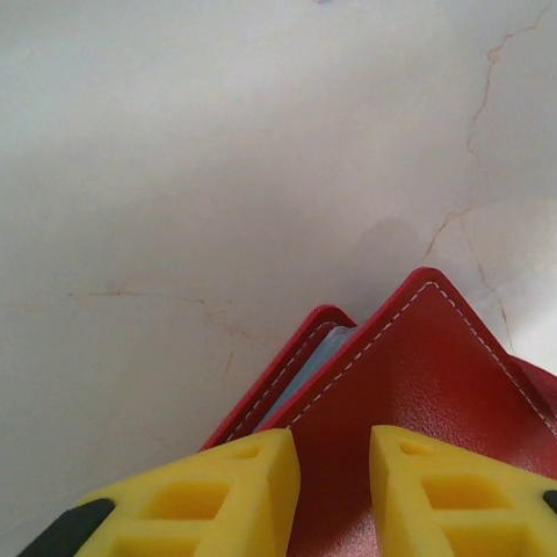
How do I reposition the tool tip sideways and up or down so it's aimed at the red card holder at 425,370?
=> 0.021 m right and 0.010 m up
